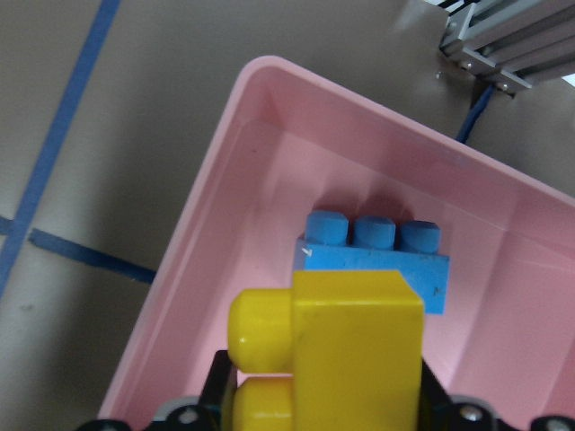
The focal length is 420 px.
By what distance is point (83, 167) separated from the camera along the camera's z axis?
0.848 ft

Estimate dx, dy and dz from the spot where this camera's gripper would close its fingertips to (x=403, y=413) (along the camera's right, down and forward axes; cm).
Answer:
(2.2, 0.2, -3.5)

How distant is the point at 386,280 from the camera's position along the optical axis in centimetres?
13.6

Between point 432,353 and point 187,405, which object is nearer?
point 187,405

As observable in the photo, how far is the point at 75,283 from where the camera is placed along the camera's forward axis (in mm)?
264

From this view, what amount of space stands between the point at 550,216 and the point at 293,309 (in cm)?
18.4

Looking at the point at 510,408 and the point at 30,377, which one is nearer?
the point at 30,377

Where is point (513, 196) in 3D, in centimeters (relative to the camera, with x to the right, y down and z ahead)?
(11.9, -1.1, 22.2)

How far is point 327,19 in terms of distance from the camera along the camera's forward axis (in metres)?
0.275

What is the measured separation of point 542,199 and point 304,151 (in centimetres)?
14.1

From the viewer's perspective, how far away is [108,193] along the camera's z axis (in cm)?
26.2

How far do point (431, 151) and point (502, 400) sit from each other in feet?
0.771

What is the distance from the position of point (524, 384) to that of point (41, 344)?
1.153 ft

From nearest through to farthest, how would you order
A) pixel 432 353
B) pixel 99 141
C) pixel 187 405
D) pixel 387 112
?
pixel 187 405
pixel 387 112
pixel 99 141
pixel 432 353

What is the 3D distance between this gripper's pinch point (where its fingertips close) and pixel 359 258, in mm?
108

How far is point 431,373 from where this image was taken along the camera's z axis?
134 millimetres

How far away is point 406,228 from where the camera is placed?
0.275 metres

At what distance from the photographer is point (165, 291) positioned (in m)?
0.185

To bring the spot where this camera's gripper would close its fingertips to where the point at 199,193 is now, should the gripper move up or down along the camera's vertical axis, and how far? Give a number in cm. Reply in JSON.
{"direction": "up", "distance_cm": 6.7}

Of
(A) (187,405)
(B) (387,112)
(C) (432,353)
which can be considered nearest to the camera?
(A) (187,405)

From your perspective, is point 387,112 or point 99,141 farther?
point 99,141

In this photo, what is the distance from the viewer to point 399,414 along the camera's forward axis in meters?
0.125

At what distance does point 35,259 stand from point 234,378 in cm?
18.4

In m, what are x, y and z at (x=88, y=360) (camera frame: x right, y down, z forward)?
(-0.131, 0.093, 0.270)

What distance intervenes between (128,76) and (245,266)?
14.1cm

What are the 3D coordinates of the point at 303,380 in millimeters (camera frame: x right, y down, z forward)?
(4, 49, 125)

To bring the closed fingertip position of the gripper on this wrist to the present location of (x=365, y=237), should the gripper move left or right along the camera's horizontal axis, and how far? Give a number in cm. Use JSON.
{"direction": "right", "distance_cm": 3.5}
